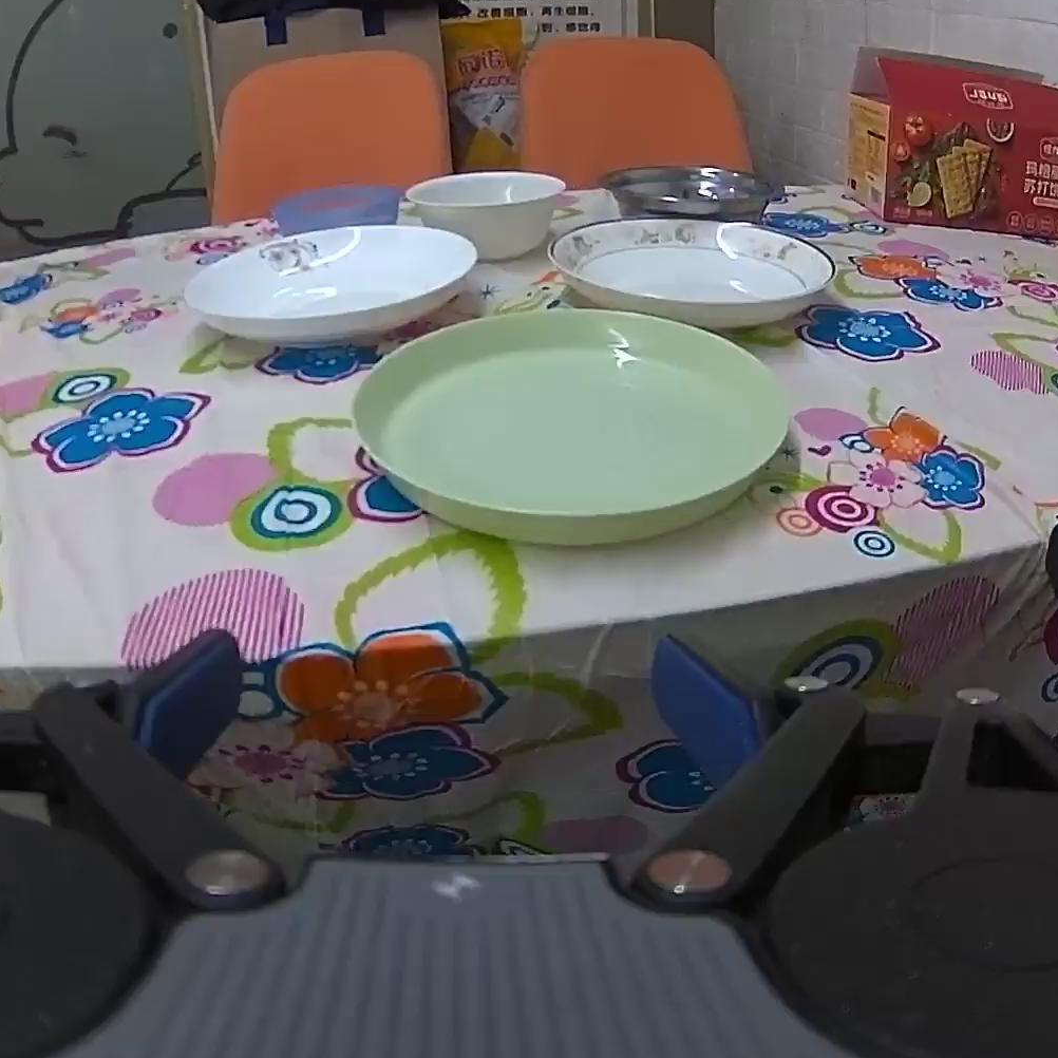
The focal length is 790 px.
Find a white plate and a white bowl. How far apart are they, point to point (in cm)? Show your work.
White plate: pixel (716, 276), depth ≈ 49.2 cm
White bowl: pixel (505, 209), depth ≈ 51.6 cm
Offset across the image ≈ 14.7 cm
Depth offset = 51.6 - 49.2 = 2.4 cm
Distance = sqrt(offset across the image^2 + depth offset^2) = sqrt(14.7^2 + 2.4^2) = 14.9 cm
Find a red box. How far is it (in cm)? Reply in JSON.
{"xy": [951, 143], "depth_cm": 58.4}
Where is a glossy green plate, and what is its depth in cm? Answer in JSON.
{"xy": [546, 429], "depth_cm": 34.0}
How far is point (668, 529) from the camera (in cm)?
26.5
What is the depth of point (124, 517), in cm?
29.9
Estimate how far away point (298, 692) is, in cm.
23.7
